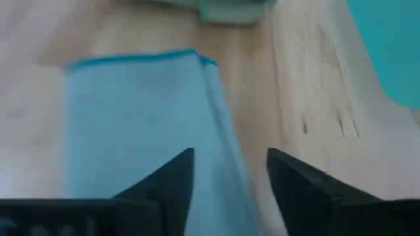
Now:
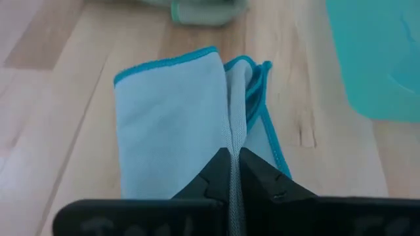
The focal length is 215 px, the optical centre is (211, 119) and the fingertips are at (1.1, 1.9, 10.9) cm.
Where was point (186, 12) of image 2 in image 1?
[216, 11]
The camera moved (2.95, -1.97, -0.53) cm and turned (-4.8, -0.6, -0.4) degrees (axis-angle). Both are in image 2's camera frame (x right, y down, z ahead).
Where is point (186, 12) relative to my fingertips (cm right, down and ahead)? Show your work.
In image 1: (216, 11)
Lens distortion: small
With the camera's turn undone = (216, 11) rotated by (4.8, 0.6, 0.4) degrees = (219, -13)
Shift in x = 219 - 186 = 33 px
Pixels from centre = 219 - 211 = 8 px
Depth = (focal length * move right - pixels from centre * move ahead) / shift = (215 * 2.95 - 8 * (-0.53)) / 33 = (634.25 - (-4.24)) / 33 = 638.49 / 33 = 19.3 cm
Right of the camera = (x - centre x) * depth / focal length = (186 - 211) * 19.3 / 215 = -2.2 cm
Down from the camera = (y - centre y) * depth / focal length = (12 - 119) * 19.3 / 215 = -9.6 cm
Offset = (right, down, depth) - fingertips = (-2.2, -9.6, 19.3) - (1.1, 1.9, 10.9) = (-3.3, -11.5, 8.4) cm
Between the fingers? no
